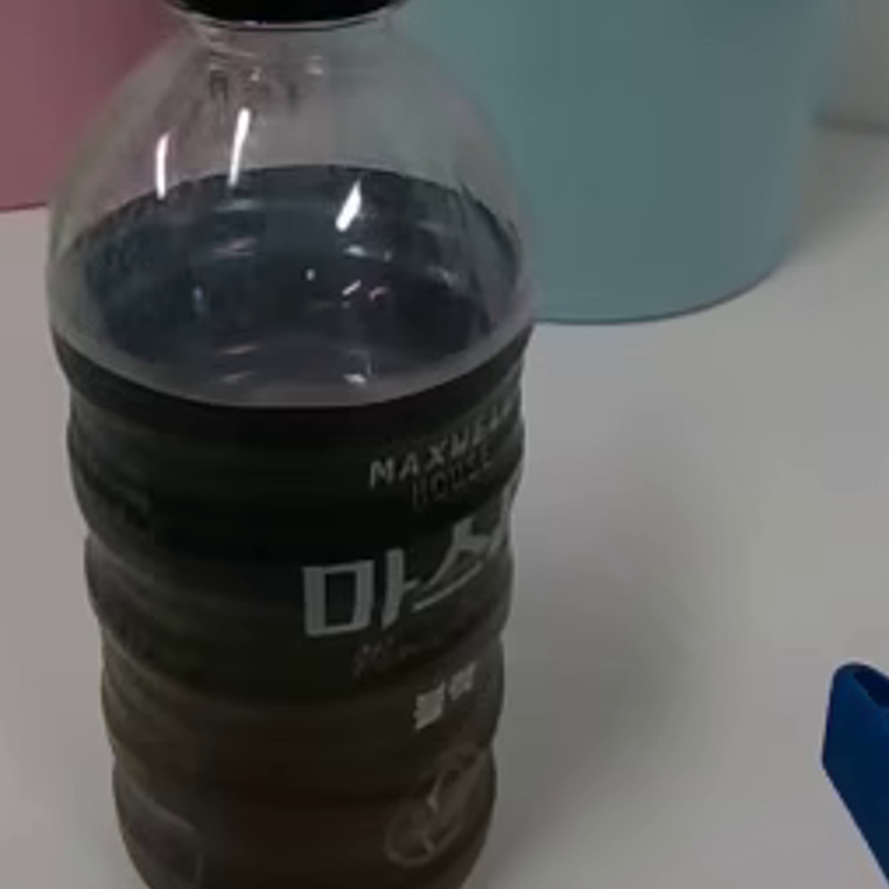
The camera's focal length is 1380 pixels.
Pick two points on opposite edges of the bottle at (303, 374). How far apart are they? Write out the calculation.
Real size ≈ 6.0 cm
Opposite edges: (74, 405), (521, 345)
Size in the image = sqrt((521 - 74)^2 + (405 - 345)^2) = 451 px
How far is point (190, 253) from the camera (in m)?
0.169
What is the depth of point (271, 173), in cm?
16.7
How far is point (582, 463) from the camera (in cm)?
34.9
